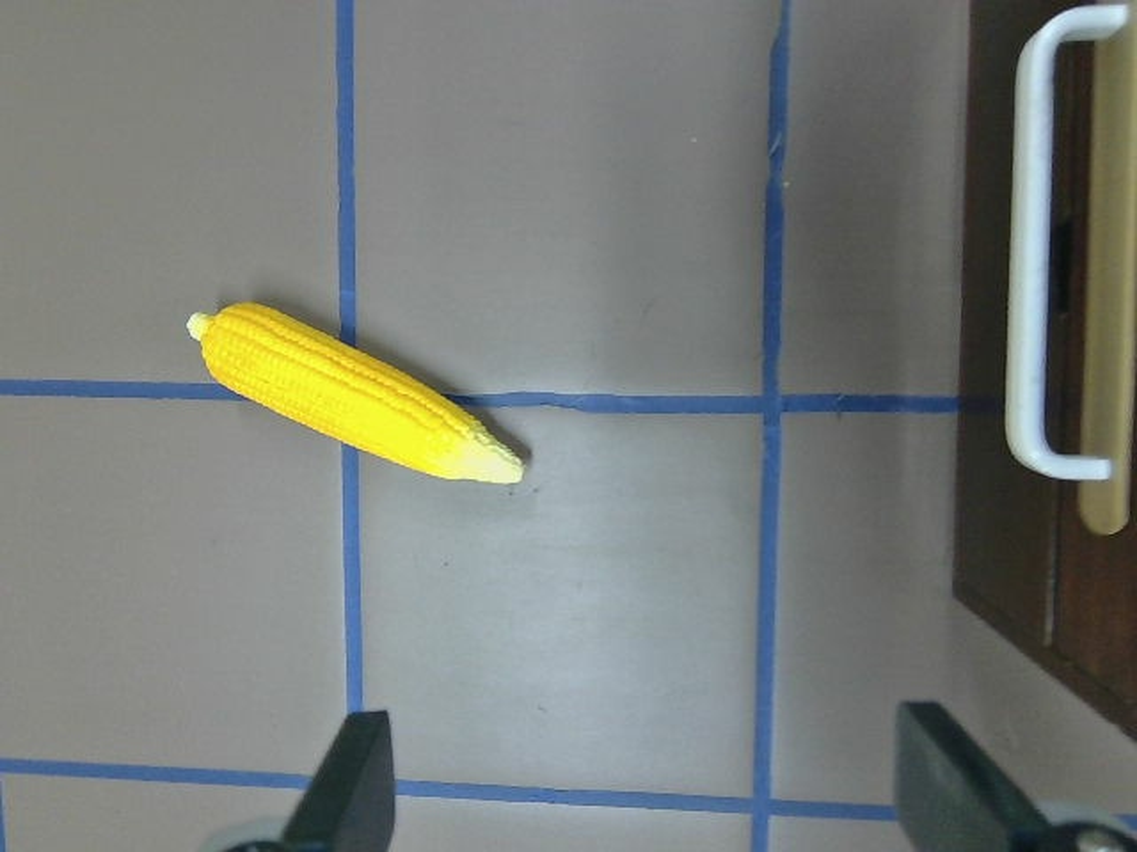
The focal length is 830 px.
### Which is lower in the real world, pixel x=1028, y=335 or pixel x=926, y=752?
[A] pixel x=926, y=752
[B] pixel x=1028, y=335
[B] pixel x=1028, y=335

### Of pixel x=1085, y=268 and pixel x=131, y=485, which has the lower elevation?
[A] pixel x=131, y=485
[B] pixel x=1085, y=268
[A] pixel x=131, y=485

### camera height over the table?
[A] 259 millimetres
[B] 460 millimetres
[B] 460 millimetres

